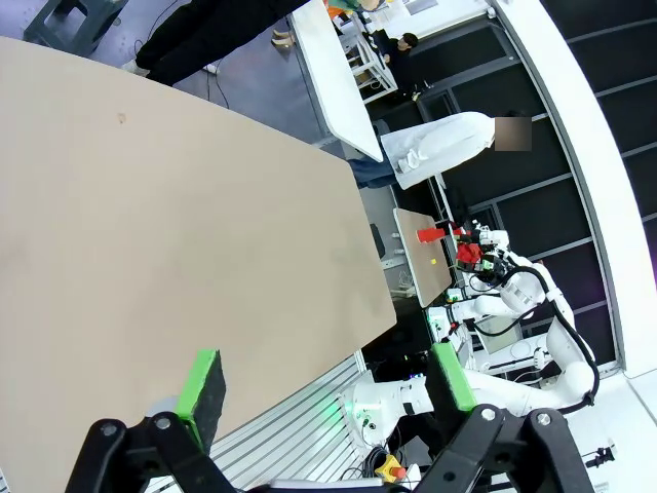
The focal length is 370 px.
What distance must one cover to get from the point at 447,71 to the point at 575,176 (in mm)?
1789

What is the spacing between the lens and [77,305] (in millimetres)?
358

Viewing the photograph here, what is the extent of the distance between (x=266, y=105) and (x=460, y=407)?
290.2 cm

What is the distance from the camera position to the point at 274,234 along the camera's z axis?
2.501 ft

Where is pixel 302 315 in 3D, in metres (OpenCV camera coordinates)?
(-0.052, 0.130, 0.764)

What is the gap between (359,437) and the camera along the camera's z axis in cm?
103.2

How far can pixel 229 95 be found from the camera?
229.2 cm

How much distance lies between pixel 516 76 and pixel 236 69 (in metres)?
2.900

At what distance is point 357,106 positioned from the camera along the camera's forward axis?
65.80 inches

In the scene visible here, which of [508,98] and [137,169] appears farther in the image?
[508,98]

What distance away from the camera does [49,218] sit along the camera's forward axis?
1.152 feet

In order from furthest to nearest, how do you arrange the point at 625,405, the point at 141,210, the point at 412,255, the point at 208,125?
the point at 625,405 > the point at 412,255 > the point at 208,125 > the point at 141,210

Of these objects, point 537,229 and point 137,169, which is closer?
point 137,169

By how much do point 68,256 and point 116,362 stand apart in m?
0.137

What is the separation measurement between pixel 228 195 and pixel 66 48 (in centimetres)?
126.0

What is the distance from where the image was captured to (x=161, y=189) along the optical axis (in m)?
0.528

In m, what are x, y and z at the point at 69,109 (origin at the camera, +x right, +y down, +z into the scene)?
(-0.355, -0.198, 0.400)

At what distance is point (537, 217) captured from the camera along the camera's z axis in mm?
3397

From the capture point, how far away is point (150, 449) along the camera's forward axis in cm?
9.1

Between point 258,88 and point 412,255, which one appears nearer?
point 412,255

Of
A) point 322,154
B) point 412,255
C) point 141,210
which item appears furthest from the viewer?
point 412,255

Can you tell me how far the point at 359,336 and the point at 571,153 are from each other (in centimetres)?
339.0

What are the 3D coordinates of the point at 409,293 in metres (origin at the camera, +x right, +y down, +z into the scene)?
(0.529, 0.260, 2.365)
